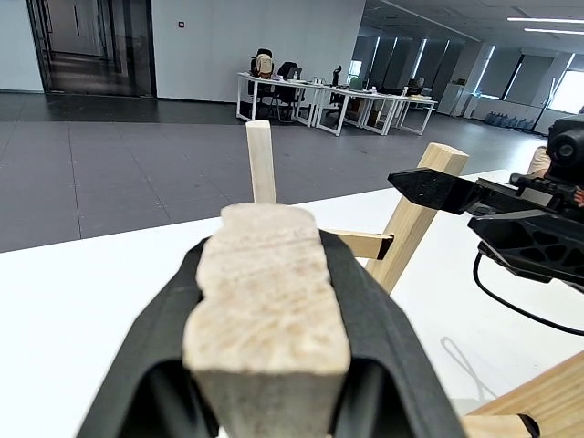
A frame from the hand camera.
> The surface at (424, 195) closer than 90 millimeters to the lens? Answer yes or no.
no
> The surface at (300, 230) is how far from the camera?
approx. 77 millimeters
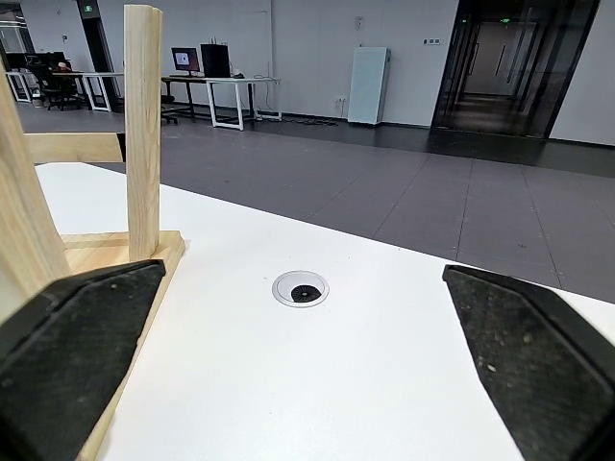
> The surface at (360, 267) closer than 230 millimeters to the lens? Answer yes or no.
no
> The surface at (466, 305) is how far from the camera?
approx. 85 millimeters
